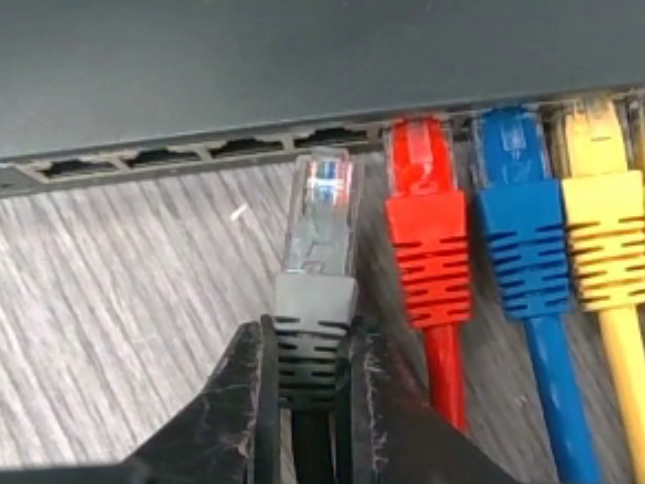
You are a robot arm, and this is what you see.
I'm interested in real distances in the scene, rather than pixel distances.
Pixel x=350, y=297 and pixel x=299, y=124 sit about 28 mm from each other.
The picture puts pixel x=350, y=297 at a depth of 138 mm.
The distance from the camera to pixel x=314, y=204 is 137 mm.
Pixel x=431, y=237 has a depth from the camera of 141 mm.
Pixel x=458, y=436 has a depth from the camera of 96 mm.
